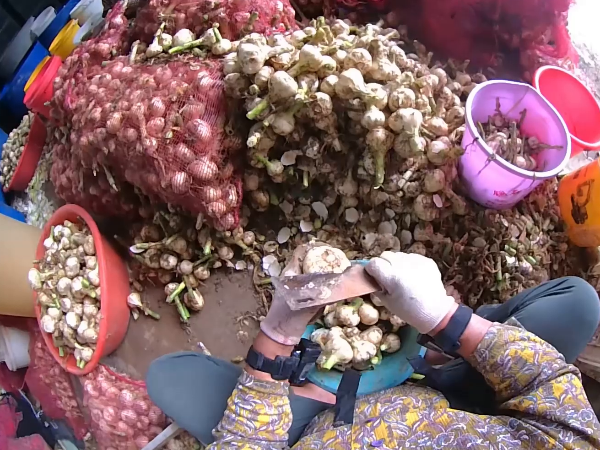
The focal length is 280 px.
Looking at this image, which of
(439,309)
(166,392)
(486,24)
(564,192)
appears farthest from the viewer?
(486,24)

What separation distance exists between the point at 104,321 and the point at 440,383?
0.829 meters

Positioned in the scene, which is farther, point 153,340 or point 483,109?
point 153,340

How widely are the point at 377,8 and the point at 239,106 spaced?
684 millimetres

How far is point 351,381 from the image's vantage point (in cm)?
40.9

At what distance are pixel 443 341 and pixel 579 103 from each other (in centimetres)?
87.5

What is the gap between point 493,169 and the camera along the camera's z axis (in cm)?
46.2

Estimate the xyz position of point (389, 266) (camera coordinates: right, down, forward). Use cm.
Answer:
(10.7, 5.1, 32.5)

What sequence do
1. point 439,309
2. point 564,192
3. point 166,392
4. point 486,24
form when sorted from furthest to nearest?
point 486,24 → point 564,192 → point 166,392 → point 439,309

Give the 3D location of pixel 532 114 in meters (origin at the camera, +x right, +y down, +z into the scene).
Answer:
(0.559, -0.271, 0.473)

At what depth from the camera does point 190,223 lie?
2.292 ft

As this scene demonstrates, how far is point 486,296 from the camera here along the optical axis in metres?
0.578

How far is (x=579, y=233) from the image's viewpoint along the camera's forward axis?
47.5 cm

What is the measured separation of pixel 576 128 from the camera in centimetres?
51.6

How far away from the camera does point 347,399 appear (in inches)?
13.78

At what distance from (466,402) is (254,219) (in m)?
0.663

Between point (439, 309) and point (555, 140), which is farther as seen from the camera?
point (555, 140)

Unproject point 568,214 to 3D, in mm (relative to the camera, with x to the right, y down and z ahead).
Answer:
(727, -16, 507)

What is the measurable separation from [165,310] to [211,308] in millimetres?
182

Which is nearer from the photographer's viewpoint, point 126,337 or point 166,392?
point 166,392

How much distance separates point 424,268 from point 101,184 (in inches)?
36.08

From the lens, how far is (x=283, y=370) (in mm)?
333

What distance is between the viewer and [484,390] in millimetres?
311
